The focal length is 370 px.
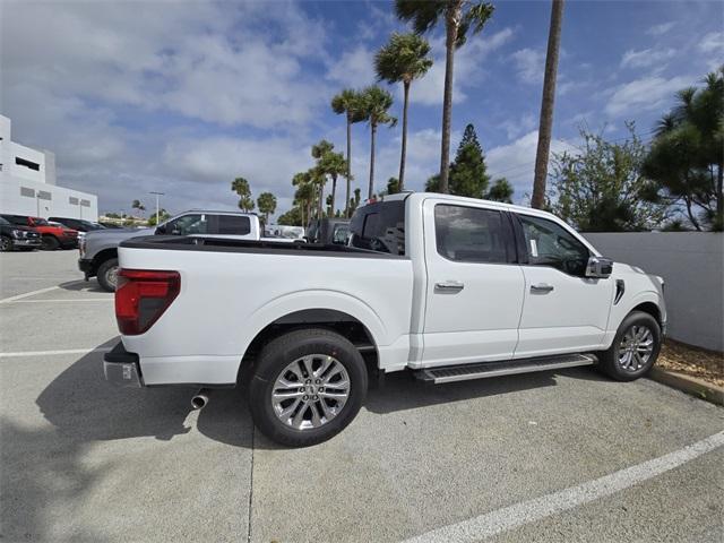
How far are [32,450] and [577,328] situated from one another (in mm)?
4627

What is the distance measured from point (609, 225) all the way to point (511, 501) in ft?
26.0

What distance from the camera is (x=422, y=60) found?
17.4m

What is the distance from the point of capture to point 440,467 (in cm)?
255

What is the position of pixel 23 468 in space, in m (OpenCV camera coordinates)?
(-2.14, 1.25, 2.32)

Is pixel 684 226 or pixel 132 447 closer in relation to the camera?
pixel 132 447

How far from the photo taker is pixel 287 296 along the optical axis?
8.37ft

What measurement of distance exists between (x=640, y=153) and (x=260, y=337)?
11101 mm

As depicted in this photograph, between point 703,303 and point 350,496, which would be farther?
point 703,303

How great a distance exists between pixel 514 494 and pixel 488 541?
0.45 m

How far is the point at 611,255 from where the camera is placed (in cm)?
652

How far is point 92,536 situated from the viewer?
1.88 metres

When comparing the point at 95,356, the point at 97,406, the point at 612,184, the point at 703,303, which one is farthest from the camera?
the point at 612,184

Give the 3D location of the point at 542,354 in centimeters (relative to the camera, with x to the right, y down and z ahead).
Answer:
(175, 81, 356)

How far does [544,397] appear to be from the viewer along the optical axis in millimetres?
3680

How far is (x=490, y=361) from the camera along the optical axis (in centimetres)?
338

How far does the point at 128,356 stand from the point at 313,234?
10.2 meters

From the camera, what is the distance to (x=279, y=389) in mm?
2635

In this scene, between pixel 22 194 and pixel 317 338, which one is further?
pixel 22 194

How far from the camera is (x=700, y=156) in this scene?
641 centimetres

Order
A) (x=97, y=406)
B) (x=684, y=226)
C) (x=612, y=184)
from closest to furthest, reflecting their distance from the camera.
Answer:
(x=97, y=406), (x=684, y=226), (x=612, y=184)

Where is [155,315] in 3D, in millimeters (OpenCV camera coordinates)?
(-1298, 274, 2307)

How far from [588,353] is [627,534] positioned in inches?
95.8
